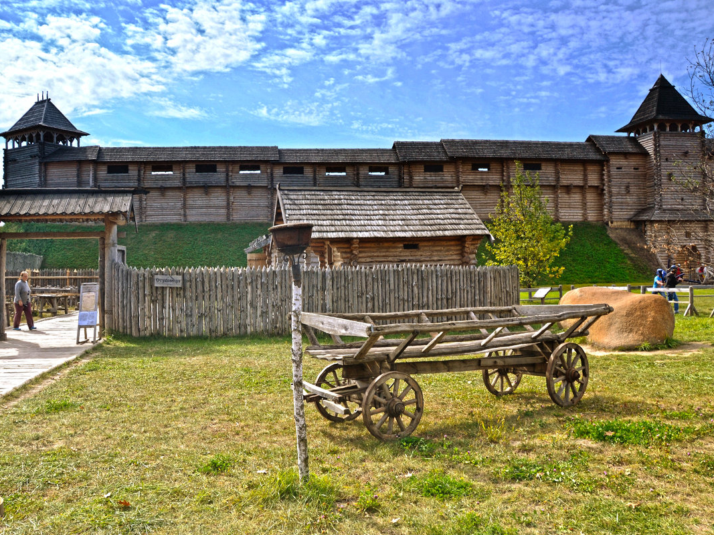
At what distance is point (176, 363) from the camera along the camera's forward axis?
9388mm

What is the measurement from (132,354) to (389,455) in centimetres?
758

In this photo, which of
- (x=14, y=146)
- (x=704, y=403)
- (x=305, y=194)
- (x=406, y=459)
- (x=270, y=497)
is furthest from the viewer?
(x=14, y=146)

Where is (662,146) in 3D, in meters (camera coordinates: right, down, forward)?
(21.53, -8.52, 36.69)

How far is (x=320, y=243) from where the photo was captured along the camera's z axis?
17406 millimetres

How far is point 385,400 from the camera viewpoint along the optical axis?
5.26 meters

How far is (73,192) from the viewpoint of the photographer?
1190 cm

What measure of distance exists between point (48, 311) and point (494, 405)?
2084 centimetres

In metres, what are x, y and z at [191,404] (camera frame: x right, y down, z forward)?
(-2.12, 1.76, 6.45)

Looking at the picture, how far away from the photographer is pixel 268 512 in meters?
3.53

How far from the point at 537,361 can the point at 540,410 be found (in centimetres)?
60

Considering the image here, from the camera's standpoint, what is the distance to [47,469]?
4.24 m

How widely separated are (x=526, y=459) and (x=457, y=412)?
5.41 feet

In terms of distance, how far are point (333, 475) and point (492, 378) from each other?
13.9 feet

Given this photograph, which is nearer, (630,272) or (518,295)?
(518,295)

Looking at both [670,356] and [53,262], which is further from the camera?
[53,262]

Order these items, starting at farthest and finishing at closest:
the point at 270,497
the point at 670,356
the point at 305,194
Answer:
the point at 305,194 > the point at 670,356 > the point at 270,497

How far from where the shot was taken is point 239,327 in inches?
495

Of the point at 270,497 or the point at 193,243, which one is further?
the point at 193,243

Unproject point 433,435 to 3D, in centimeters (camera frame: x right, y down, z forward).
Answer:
(78, 173, 526)

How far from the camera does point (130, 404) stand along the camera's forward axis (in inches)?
256

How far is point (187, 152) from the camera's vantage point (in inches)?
1341

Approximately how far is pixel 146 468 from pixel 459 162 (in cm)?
3400
